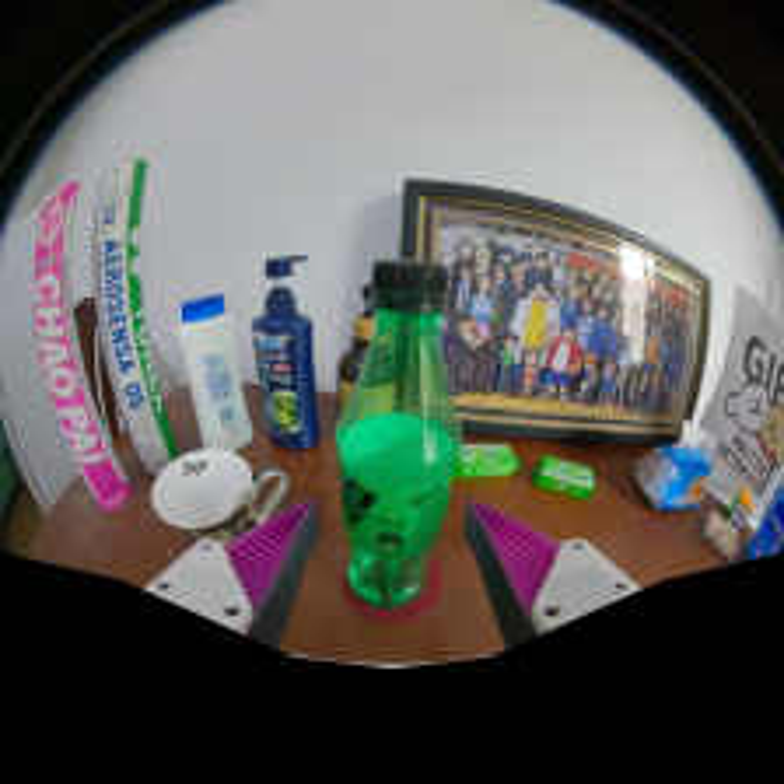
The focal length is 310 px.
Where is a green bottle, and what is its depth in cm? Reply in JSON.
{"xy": [397, 435], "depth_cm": 12.5}
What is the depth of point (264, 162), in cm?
37.1
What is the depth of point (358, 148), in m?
0.359
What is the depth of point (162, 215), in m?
0.409
